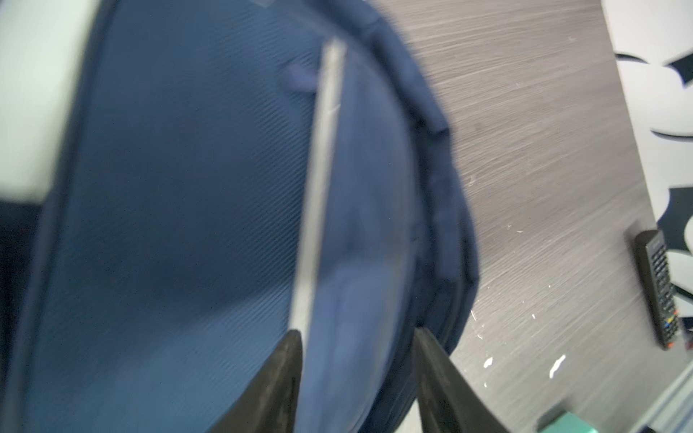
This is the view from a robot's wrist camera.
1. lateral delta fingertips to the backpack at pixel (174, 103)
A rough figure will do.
left 8 cm
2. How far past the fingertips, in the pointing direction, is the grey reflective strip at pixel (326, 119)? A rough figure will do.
7 cm
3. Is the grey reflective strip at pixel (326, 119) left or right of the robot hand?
left
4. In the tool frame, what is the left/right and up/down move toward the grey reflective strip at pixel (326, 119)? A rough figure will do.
left 1 cm / up 7 cm
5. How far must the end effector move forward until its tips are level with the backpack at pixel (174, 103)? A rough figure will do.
5 cm
